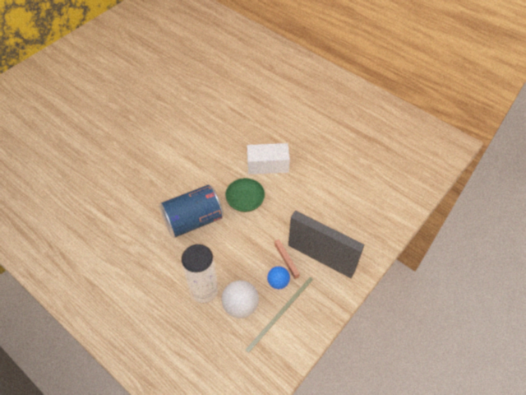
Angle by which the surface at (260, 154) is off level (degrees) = 0 degrees
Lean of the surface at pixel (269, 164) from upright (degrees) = 2 degrees
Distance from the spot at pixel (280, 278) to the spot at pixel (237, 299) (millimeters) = 95 mm
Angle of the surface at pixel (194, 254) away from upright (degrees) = 90 degrees
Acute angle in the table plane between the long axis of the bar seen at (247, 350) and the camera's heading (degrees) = 40 degrees
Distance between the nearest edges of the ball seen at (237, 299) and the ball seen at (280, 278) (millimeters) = 31 mm
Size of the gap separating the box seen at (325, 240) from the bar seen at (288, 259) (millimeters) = 13 mm
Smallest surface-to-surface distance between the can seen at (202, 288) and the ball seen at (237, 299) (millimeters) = 16 mm
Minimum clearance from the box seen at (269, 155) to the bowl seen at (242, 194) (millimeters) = 27 mm
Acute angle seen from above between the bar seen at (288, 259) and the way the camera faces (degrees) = 27 degrees
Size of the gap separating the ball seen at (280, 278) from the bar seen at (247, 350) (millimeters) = 21 mm
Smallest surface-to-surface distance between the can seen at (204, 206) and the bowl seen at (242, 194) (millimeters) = 21 mm
